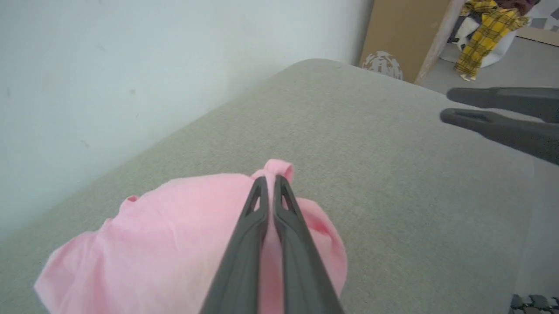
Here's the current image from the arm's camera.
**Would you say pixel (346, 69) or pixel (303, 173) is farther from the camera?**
pixel (346, 69)

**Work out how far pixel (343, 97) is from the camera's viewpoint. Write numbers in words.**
three hundred ninety-one millimetres

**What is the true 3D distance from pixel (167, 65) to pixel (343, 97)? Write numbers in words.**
three hundred sixty-one millimetres

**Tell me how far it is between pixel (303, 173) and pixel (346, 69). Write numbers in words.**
three hundred ten millimetres

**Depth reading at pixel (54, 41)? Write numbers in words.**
three hundred millimetres

